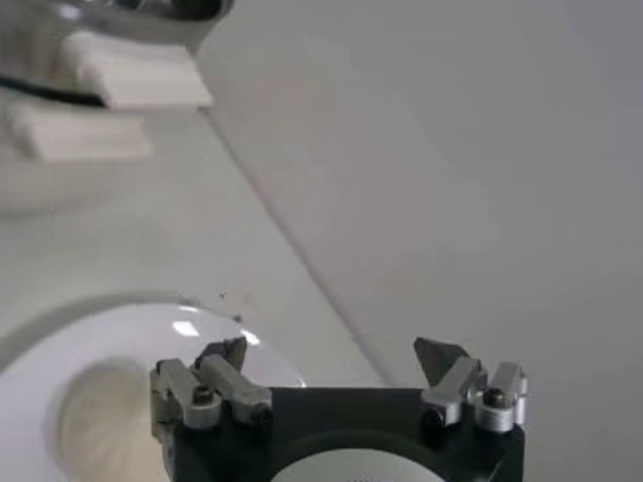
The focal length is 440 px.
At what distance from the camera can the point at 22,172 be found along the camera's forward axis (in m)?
0.352

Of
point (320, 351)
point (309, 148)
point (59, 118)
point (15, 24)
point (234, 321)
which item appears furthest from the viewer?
point (309, 148)

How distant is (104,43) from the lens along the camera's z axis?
239 millimetres

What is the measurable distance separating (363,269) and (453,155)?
0.594ft

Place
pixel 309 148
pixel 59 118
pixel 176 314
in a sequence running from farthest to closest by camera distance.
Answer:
pixel 309 148, pixel 176 314, pixel 59 118

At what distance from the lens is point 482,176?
1.473 feet

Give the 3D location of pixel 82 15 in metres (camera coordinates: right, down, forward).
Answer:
(-0.124, -0.117, 0.224)

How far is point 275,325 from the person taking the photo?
478 mm

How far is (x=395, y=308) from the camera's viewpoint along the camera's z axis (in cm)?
54.7

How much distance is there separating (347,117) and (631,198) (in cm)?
29.5

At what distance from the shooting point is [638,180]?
377 millimetres

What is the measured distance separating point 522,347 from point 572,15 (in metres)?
0.318

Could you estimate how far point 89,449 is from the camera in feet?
0.997

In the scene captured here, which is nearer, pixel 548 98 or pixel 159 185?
pixel 548 98

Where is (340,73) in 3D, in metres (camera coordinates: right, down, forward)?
(0.021, -0.195, 0.511)

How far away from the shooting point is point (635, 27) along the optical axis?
35.5cm

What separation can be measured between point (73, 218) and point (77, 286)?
66 millimetres

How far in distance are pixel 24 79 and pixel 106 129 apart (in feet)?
0.181

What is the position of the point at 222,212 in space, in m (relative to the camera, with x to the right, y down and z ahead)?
(-0.115, -0.032, 0.507)

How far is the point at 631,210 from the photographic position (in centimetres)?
38.5

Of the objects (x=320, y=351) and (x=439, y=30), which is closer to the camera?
(x=439, y=30)

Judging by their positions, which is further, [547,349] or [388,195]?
[388,195]

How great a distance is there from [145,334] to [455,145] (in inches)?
13.74
